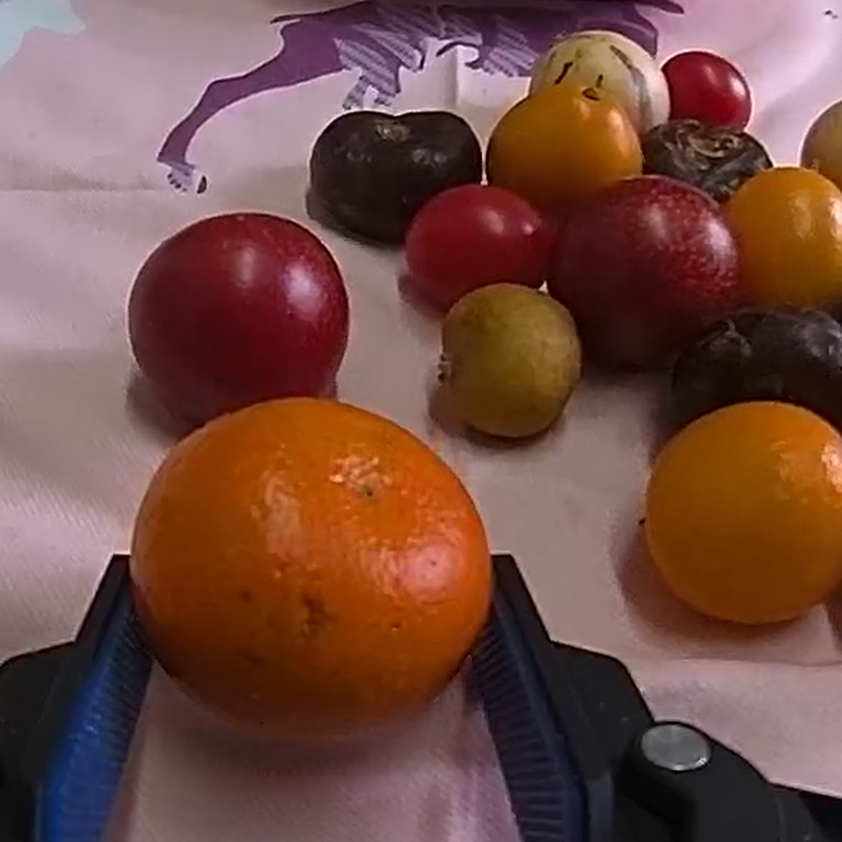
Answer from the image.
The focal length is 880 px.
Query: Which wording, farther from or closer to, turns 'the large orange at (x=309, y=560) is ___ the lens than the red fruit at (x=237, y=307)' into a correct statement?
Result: closer to
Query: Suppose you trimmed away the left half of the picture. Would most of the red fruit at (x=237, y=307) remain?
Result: no
